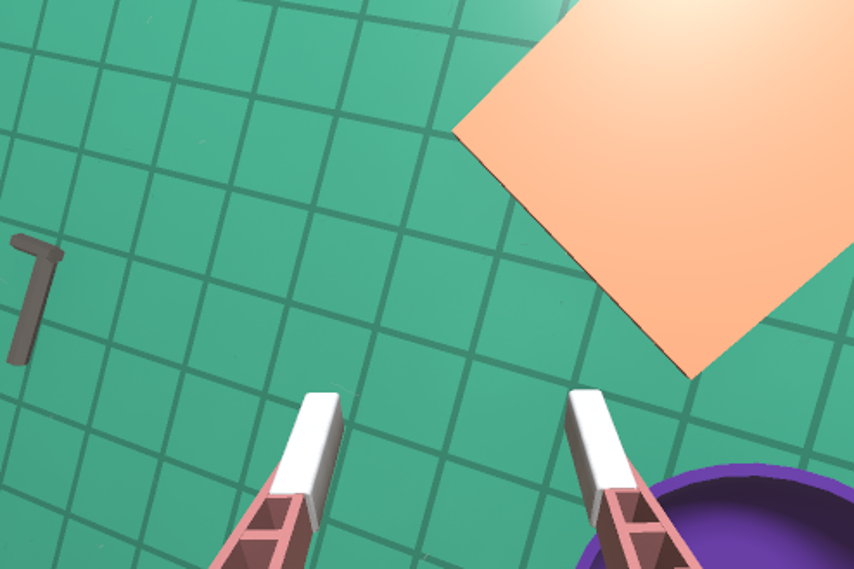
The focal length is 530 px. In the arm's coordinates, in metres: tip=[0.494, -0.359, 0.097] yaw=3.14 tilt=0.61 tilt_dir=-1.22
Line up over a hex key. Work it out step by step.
Hex key: pixel (33, 294)
Going straight down, the gripper lands at: (468, 401)
Offset right in the image ≈ -0.163 m
Offset up in the image ≈ 0.038 m
Image right, in the arm's axes = (cos(yaw), sin(yaw)) = (cos(3.14), sin(3.14)) = (-1.000, 0.002)
Image up, in the arm's axes = (-sin(yaw), cos(yaw)) = (-0.002, -1.000)
Move = offset right * image right + offset up * image up = -0.163 * (-1.000, 0.002) + 0.038 * (-0.002, -1.000) = (0.163, -0.038) m
New position = tip + move = (0.494, -0.359) + (0.163, -0.038) = (0.657, -0.397) m
Distance to move = sqrt(0.163^2 + (-0.038)^2) = 0.167 m
Already lined up (within 0.02 m)? 0.167 >= 0.02, so no
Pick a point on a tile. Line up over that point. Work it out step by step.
Tile: pixel (720, 125)
Going straight down, the gripper lands at: (468, 401)
Offset right in the image ≈ 0.075 m
Offset up in the image ≈ 0.079 m
Image right, in the arm's axes = (cos(yaw), sin(yaw)) = (cos(3.14), sin(3.14)) = (-1.000, 0.002)
Image up, in the arm's axes = (-sin(yaw), cos(yaw)) = (-0.002, -1.000)
Move = offset right * image right + offset up * image up = 0.075 * (-1.000, 0.002) + 0.079 * (-0.002, -1.000) = (-0.075, -0.079) m
New position = tip + move = (0.494, -0.359) + (-0.075, -0.079) = (0.419, -0.438) m
Distance to move = sqrt((-0.075)^2 + (-0.079)^2) = 0.109 m
Already lined up (within 0.02 m)? 0.109 >= 0.02, so no
